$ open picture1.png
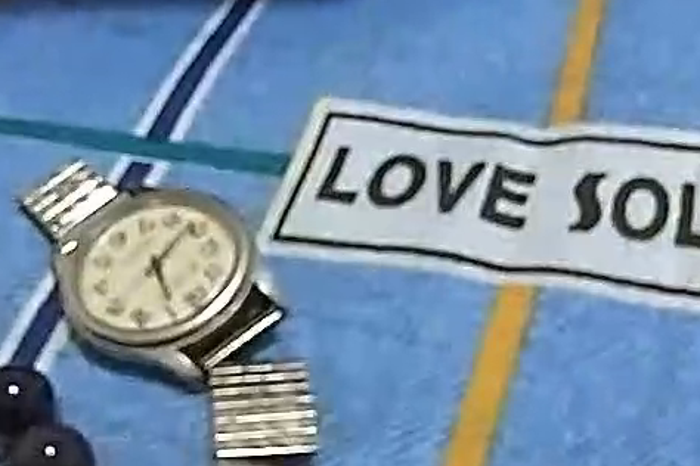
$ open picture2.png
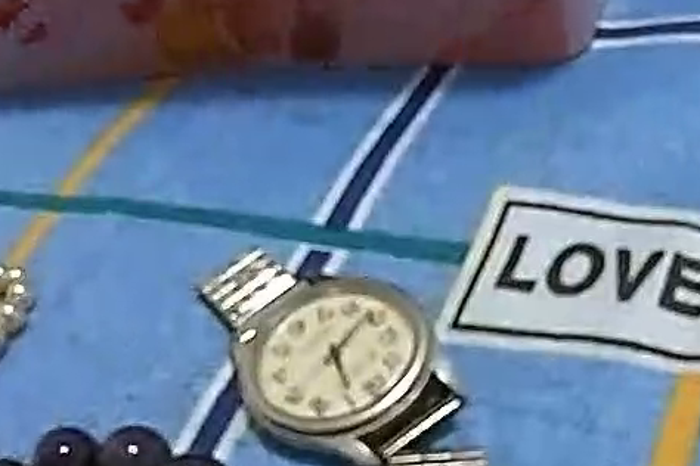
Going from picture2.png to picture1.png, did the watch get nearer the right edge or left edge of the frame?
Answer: left edge
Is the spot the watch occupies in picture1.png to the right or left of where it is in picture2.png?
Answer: left
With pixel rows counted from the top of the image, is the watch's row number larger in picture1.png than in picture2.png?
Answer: no
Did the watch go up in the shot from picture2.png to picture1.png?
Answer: yes
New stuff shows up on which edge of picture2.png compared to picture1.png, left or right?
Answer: left
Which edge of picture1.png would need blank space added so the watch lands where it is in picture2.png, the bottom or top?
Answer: top
